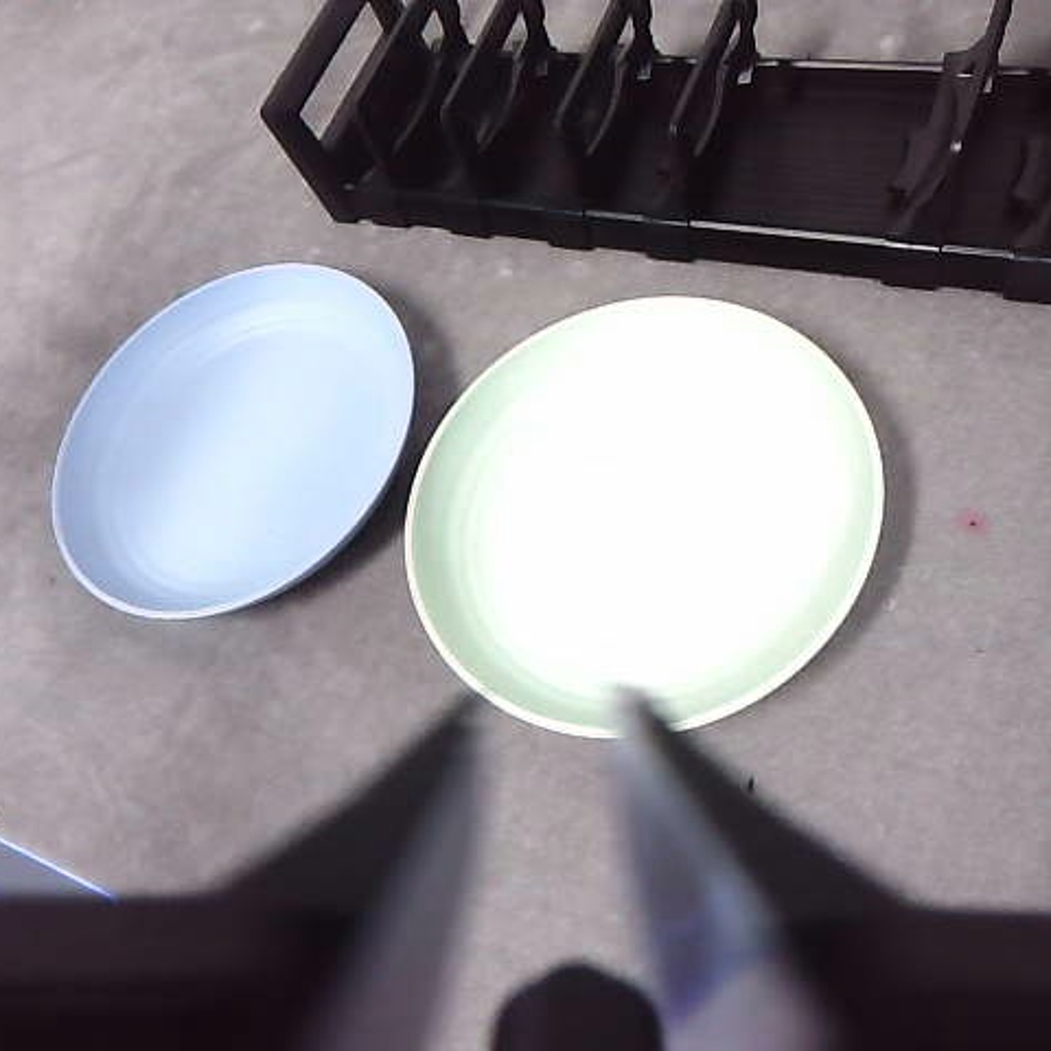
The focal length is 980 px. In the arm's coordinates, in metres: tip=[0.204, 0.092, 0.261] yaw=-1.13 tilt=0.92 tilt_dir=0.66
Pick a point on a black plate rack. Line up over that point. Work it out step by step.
Black plate rack: at (964, 169)
Where the gripper would land: (753, 944)
Error right in the picture ≈ 0.124 m
Error up in the picture ≈ 0.315 m
Picture right, in the arm's axes = (cos(yaw), sin(yaw)) = (cos(-1.13), sin(-1.13)) = (0.427, -0.904)
Picture up, in the arm's axes = (-sin(yaw), cos(yaw)) = (0.904, 0.427)
Move = error right × picture right + error up × picture up = 0.124 × (0.427, -0.904) + 0.315 × (0.904, 0.427) = (0.338, 0.022) m
Target = tip + move = (0.204, 0.092) + (0.338, 0.022) = (0.542, 0.114) m
Length of the move = √(0.338² + 0.022²) = 0.339 m
Lined up to begin with (within 0.02 m)? 0.339 ≥ 0.02, so no
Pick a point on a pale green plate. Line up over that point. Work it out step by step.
Pale green plate: at (647, 513)
Where the gripper would land: (753, 944)
Error right in the picture ≈ -0.029 m
Error up in the picture ≈ 0.172 m
Picture right, in the arm's axes = (cos(yaw), sin(yaw)) = (cos(-1.13), sin(-1.13)) = (0.427, -0.904)
Picture up, in the arm's axes = (-sin(yaw), cos(yaw)) = (0.904, 0.427)
Move = error right × picture right + error up × picture up = -0.029 × (0.427, -0.904) + 0.172 × (0.904, 0.427) = (0.143, 0.100) m
Target = tip + move = (0.204, 0.092) + (0.143, 0.100) = (0.347, 0.192) m
Length of the move = √(0.143² + 0.100²) = 0.174 m
Lined up to begin with (within 0.02 m)? 0.174 ≥ 0.02, so no
